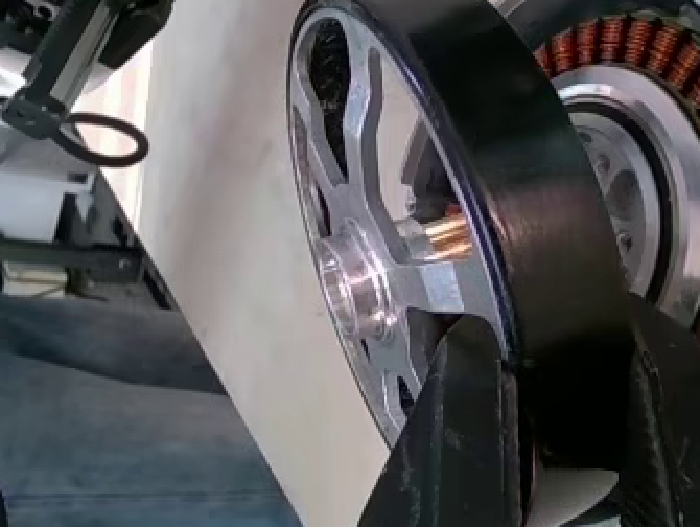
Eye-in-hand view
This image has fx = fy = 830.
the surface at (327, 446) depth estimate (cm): 26
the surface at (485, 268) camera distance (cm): 8
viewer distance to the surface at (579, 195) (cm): 8
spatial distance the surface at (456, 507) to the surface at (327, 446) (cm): 19
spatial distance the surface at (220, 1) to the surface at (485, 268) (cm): 32
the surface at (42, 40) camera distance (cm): 22
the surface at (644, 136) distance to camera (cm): 12
